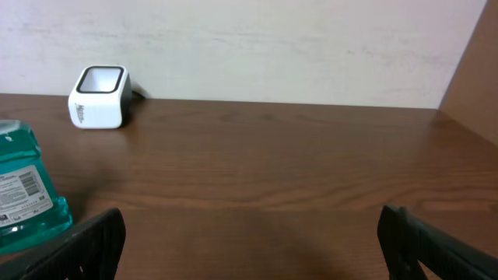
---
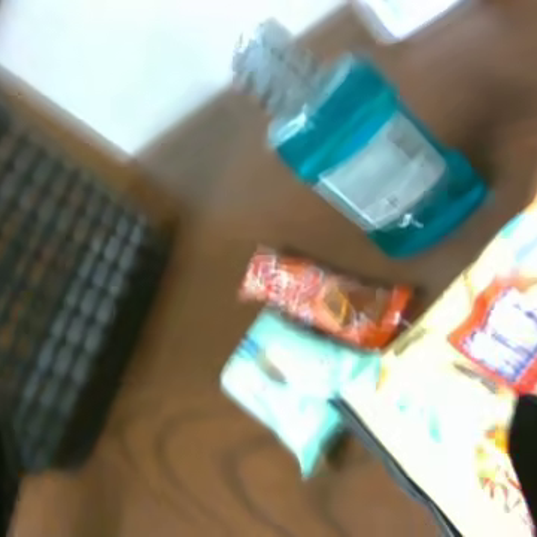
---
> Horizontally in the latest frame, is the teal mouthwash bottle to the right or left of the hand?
right
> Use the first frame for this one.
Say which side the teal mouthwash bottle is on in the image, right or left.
left
